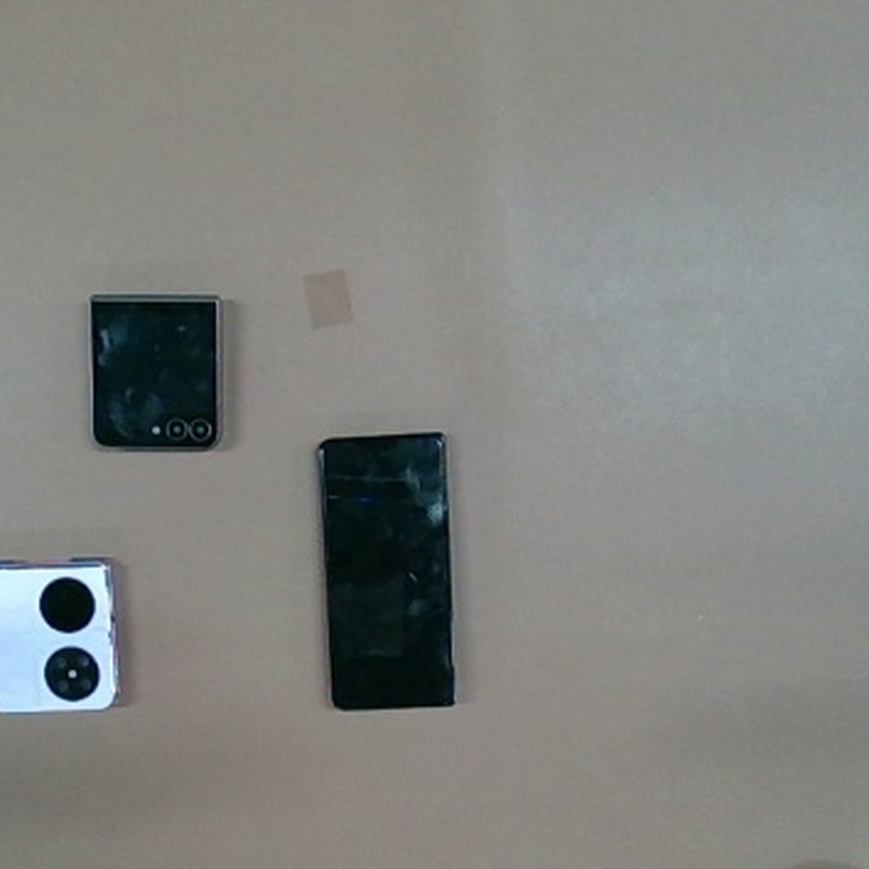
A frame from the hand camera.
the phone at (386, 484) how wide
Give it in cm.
Around 7.2cm.

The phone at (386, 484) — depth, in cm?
Around 54.1cm.

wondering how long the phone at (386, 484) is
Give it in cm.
Around 15.6cm.

